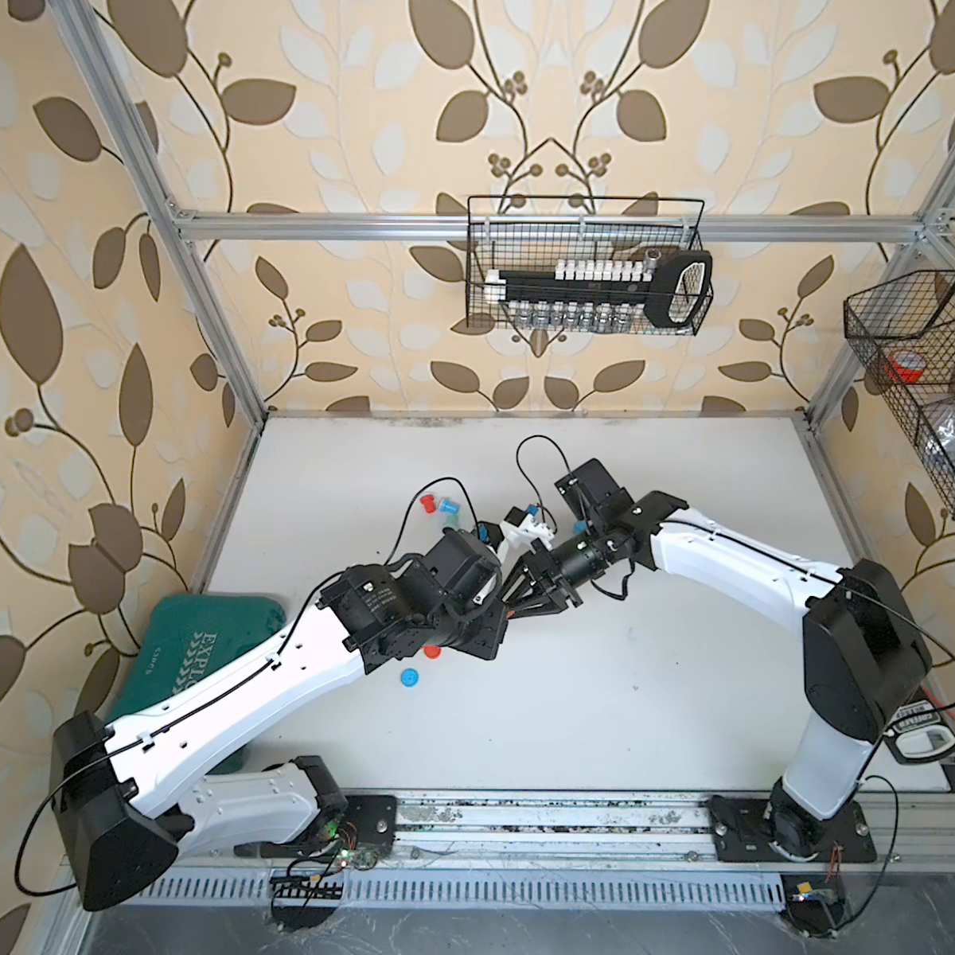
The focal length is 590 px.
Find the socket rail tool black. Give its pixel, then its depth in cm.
(669, 286), 84.6 cm
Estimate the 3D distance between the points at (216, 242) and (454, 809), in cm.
94.9
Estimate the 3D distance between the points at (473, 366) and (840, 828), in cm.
93.0
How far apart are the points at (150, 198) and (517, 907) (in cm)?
110.0
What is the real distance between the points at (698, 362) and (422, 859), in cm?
96.3
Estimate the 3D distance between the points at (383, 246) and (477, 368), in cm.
29.9
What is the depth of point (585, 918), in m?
0.698
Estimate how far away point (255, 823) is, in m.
0.563
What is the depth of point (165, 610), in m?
0.900
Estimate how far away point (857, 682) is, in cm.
46.6
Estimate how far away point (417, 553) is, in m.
0.567
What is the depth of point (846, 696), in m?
0.478
